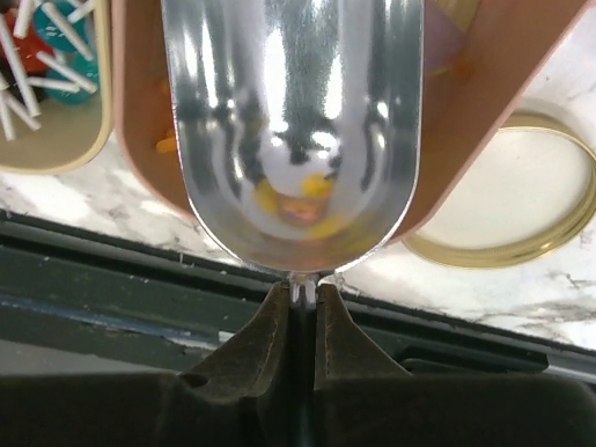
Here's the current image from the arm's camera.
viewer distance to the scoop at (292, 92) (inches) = 4.5
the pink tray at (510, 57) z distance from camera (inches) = 4.6
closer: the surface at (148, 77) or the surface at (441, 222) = surface at (148, 77)
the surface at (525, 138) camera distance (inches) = 6.7
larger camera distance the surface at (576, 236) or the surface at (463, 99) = surface at (576, 236)
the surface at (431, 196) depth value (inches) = 5.8
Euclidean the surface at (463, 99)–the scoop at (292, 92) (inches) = 2.3
